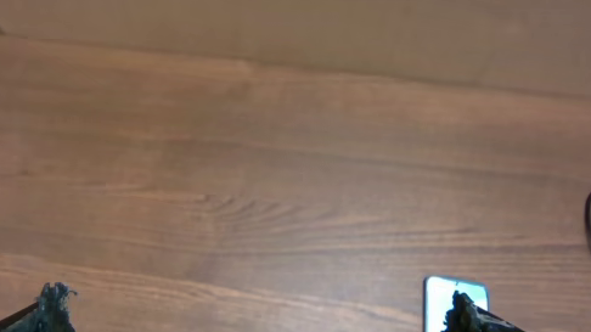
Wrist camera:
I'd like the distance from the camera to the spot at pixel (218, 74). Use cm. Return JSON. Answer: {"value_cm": 65.1}
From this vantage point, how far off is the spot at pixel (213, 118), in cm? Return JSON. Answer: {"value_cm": 60.7}
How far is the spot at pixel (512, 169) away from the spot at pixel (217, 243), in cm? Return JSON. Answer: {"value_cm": 44.2}
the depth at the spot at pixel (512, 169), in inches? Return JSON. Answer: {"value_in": 23.8}
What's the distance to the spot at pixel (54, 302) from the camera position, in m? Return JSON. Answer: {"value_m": 0.084}
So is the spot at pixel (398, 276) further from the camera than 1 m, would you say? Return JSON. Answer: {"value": false}
